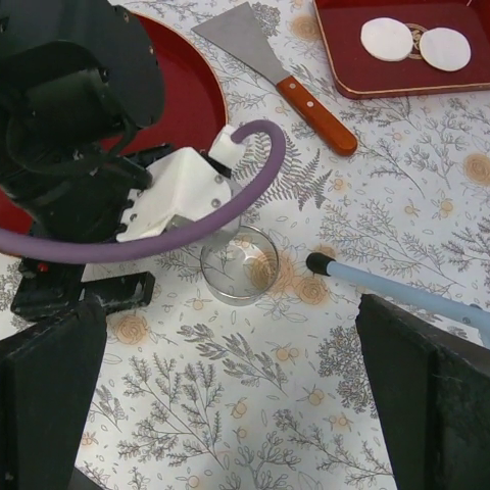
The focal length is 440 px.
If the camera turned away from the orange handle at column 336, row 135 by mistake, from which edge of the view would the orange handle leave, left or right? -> right
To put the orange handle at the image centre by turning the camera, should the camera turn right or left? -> right
